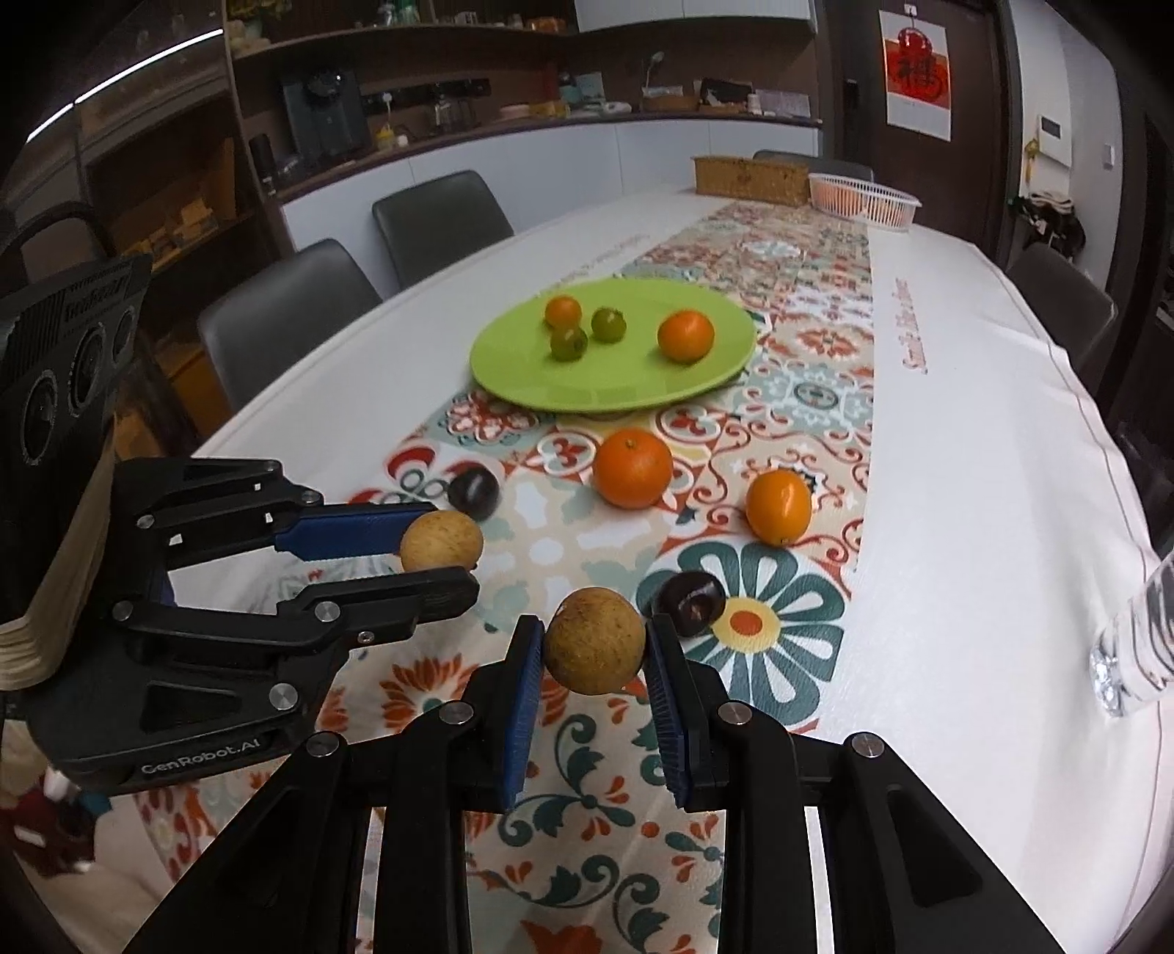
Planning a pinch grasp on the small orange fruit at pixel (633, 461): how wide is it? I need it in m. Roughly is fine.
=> 0.04
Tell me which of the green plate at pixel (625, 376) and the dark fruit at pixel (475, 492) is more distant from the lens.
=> green plate
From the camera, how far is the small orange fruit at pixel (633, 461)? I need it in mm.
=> 210
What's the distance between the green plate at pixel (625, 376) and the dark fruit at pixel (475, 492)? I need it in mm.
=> 142
